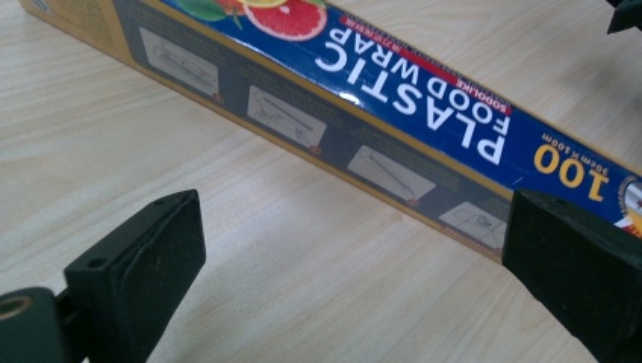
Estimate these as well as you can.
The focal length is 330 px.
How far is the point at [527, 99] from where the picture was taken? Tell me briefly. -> The point at [527, 99] sits about 24.9 centimetres away.
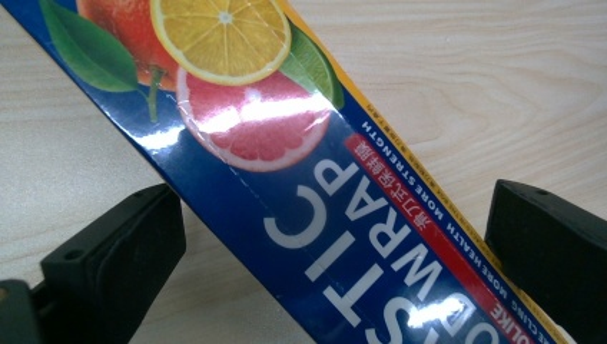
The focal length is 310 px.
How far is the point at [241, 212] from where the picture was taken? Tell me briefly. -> The point at [241, 212] sits about 6.6 centimetres away.
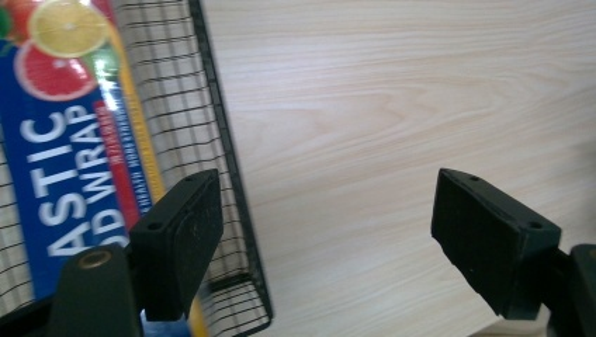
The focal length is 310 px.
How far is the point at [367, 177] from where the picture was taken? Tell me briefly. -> The point at [367, 177] sits about 27.7 centimetres away.
